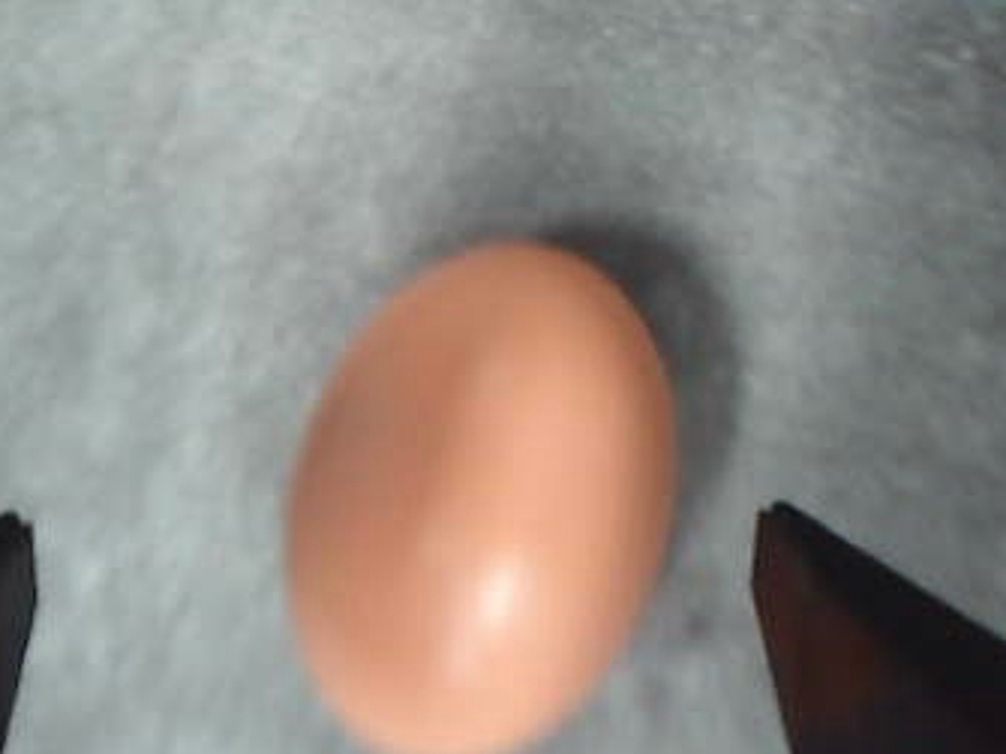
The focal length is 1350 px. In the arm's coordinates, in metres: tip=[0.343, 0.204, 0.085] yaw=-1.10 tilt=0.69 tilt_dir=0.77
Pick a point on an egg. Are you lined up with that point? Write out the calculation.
Egg: at (484, 500)
Going straight down, the gripper lands at: (450, 562)
Gap right in the image ≈ 0.004 m
Gap up in the image ≈ 0.007 m
Image right, in the arm's axes = (cos(yaw), sin(yaw)) = (cos(-1.10), sin(-1.10)) = (0.454, -0.891)
Image up, in the arm's axes = (-sin(yaw), cos(yaw)) = (0.891, 0.454)
Move = gap right · image right + gap up · image up = 0.004 · (0.454, -0.891) + 0.007 · (0.891, 0.454) = (0.008, 0.000) m
New position = tip + move = (0.343, 0.204) + (0.008, 0.000) = (0.351, 0.204) m
Length of the move = √(0.008² + 0.000²) = 0.008 m
Lined up (within 0.02 m)? 0.008 < 0.02, so yes
